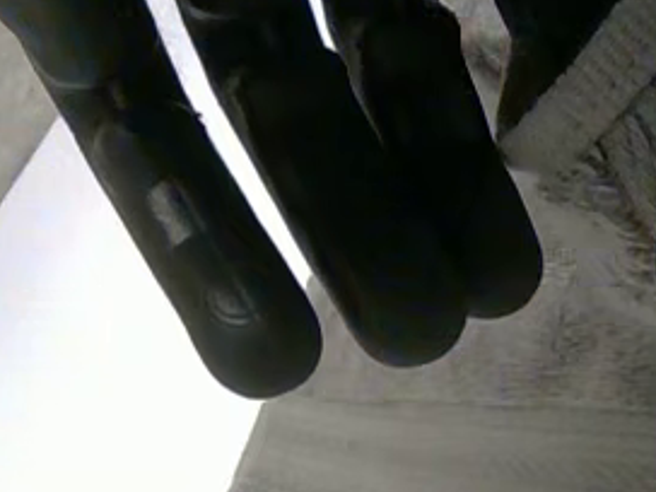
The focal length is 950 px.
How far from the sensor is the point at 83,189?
0.621 m

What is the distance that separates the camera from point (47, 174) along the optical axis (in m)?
0.697

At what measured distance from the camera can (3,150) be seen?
740 mm

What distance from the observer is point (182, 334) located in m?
0.424

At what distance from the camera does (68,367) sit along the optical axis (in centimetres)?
49.4

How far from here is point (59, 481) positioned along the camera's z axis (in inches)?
17.34
